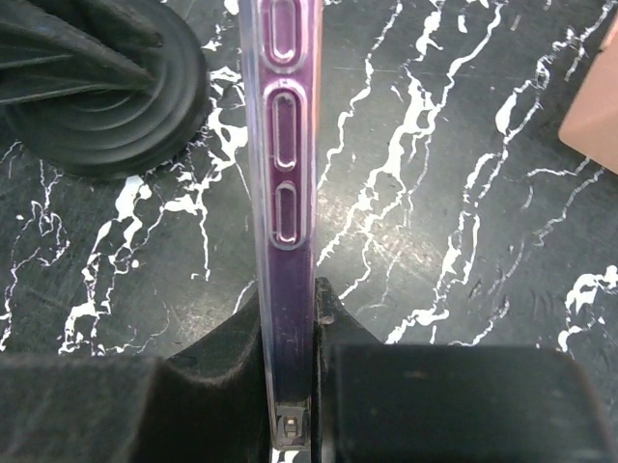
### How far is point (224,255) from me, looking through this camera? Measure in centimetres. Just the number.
25.4

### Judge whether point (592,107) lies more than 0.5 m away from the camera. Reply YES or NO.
NO.

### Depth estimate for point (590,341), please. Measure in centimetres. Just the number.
26.6

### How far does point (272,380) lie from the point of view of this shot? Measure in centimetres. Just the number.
9.7

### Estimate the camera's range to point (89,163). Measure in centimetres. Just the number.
22.7

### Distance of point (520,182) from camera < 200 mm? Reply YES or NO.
NO.

